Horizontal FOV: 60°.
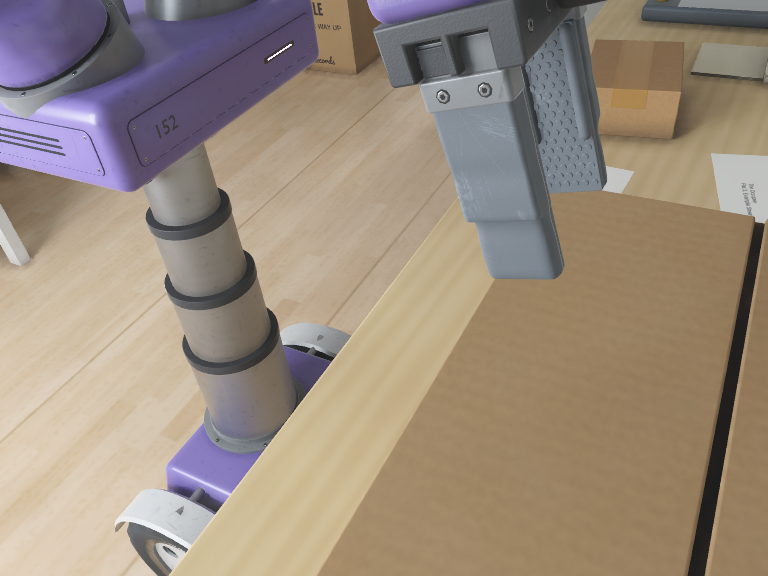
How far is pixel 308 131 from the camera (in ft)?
9.73

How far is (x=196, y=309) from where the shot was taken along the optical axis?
100.2 cm

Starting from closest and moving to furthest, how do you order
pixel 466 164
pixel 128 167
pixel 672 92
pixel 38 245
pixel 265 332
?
pixel 466 164, pixel 128 167, pixel 672 92, pixel 265 332, pixel 38 245

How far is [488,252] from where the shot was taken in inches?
10.05

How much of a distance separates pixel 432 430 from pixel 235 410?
86.9 centimetres

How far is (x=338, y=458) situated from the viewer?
56.8 centimetres

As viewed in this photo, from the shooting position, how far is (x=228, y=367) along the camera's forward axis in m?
1.07

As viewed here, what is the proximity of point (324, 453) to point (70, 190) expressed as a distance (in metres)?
2.58

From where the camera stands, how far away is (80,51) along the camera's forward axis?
649 millimetres

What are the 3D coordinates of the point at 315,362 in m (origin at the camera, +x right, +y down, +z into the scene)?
(-0.139, 0.151, 1.344)

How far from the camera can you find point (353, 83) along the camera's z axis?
332.5 centimetres

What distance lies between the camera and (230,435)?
1.19 m

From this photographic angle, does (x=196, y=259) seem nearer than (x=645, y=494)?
No

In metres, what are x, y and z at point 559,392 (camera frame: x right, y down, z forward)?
(0.089, 0.053, 0.339)

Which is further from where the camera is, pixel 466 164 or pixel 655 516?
pixel 655 516

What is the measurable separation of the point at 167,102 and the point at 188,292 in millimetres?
375

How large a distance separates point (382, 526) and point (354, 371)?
355 mm

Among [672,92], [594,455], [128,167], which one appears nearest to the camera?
[594,455]

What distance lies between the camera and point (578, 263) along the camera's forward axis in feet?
1.36

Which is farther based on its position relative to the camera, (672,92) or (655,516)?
(672,92)

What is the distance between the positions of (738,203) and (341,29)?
2.82 m

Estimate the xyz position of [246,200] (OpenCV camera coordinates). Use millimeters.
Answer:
(-530, -338, 2564)

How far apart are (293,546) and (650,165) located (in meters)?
0.66
